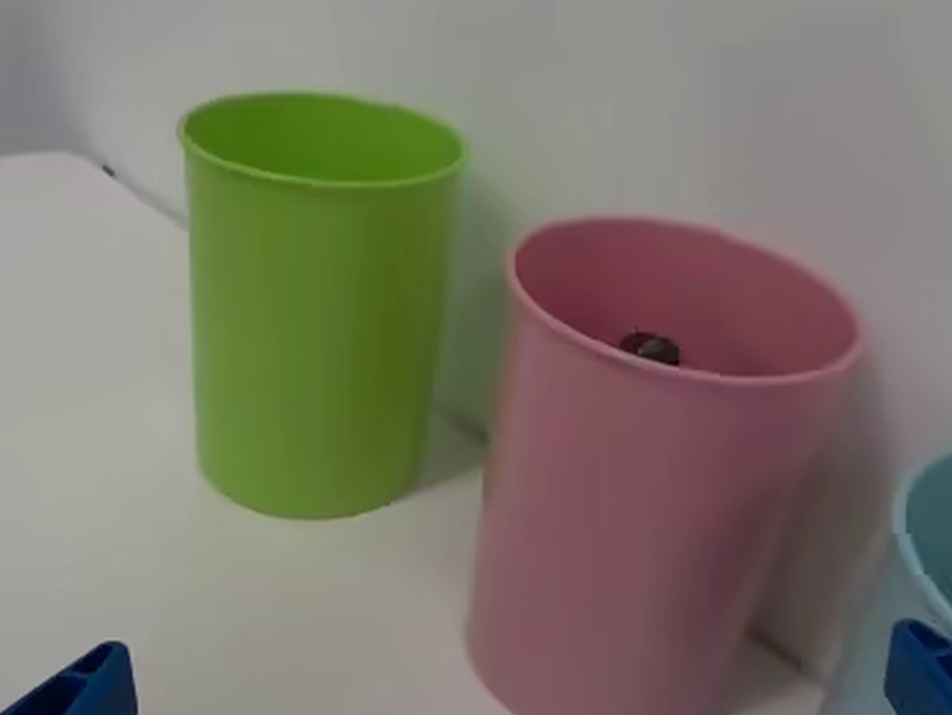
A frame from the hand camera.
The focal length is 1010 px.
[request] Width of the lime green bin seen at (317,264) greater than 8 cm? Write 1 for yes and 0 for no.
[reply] 1
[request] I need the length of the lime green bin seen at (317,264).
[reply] 26.4 cm
